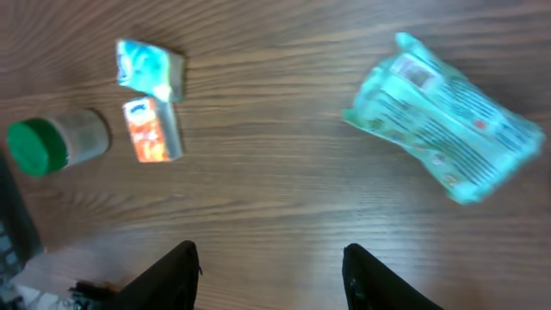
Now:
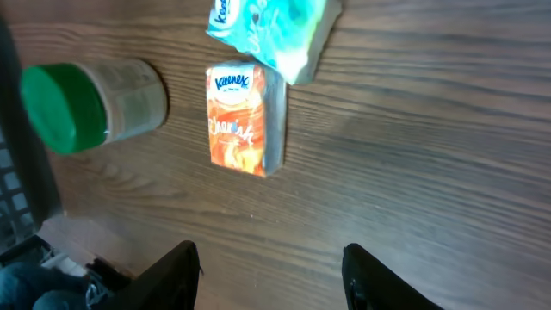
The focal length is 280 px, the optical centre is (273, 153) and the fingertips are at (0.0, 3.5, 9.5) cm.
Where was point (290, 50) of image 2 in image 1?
[159, 85]
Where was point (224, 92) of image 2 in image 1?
[134, 115]
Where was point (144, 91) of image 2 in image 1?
[90, 127]
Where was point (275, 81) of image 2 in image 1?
[163, 103]
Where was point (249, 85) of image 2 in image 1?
[147, 108]
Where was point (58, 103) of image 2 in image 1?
[33, 141]
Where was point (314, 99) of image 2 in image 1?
[189, 109]
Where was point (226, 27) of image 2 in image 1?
[127, 79]
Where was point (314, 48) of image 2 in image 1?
[173, 81]
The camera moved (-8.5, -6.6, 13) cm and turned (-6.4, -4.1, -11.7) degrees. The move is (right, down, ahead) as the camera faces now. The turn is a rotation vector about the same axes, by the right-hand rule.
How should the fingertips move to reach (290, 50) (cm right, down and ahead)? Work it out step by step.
In image 1: (159, 85)
Lens distortion: small
Without the rotation = (159, 85) rotated by (6.4, 4.1, 11.7) degrees = (197, 33)
Parallax in x = 197 - 290 = -93 px
Pixels from centre = 197 - 273 = -76 px
Depth = (focal length * move right - pixels from centre * move ahead) / parallax = (280 * (-8.5) - (-76) * 13) / (-93) = (-2380 - (-988)) / (-93) = -1392 / (-93) = 15.0 cm
Right of the camera = (x - centre x) * depth / focal length = (290 - 273) * 15.0 / 280 = 0.9 cm
Down from the camera = (y - centre y) * depth / focal length = (50 - 153) * 15.0 / 280 = -5.5 cm
From the fingertips = (right, down, depth) - fingertips = (0.9, -5.5, 15.0) - (0.0, 3.5, 9.5) = (0.9, -9.0, 5.5) cm
Between the fingers? no
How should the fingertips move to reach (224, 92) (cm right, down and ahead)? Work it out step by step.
In image 1: (134, 115)
Lens distortion: small
Without the rotation = (134, 115) rotated by (6.4, 4.1, 11.7) degrees = (168, 59)
Parallax in x = 168 - 224 = -56 px
Pixels from centre = 168 - 273 = -105 px
Depth = (focal length * move right - pixels from centre * move ahead) / parallax = (280 * (-8.5) - (-105) * 13) / (-56) = (-2380 - (-1365)) / (-56) = -1015 / (-56) = 18.1 cm
Right of the camera = (x - centre x) * depth / focal length = (224 - 273) * 18.1 / 280 = -3.2 cm
Down from the camera = (y - centre y) * depth / focal length = (92 - 153) * 18.1 / 280 = -3.9 cm
From the fingertips = (right, down, depth) - fingertips = (-3.2, -3.9, 18.1) - (0.0, 3.5, 9.5) = (-3.2, -7.4, 8.6) cm
Between the fingers? no
